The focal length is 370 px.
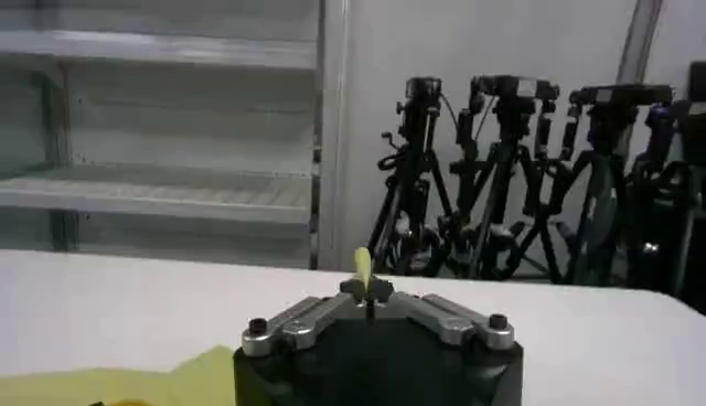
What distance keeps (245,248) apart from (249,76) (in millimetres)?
584

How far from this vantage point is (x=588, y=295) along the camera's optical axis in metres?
0.410

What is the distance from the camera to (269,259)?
129.7 centimetres

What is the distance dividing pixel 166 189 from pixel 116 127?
428mm

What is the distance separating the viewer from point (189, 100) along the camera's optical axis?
3.959ft

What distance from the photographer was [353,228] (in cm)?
148.5

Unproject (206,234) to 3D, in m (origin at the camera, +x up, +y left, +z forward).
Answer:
(-0.086, 0.532, 1.288)

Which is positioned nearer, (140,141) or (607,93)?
(607,93)

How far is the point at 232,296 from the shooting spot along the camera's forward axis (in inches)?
14.49

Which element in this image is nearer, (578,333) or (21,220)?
(578,333)

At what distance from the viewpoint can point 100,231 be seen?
128.3 cm

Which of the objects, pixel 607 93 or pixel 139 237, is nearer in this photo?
pixel 607 93

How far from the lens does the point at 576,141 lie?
119.4cm

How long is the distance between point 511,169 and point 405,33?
26.20 inches

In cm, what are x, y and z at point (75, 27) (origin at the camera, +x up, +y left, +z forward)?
(59.6, 92.0, 117.9)

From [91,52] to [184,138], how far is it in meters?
0.439

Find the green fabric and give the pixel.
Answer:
[362,264]

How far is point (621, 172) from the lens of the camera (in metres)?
1.021
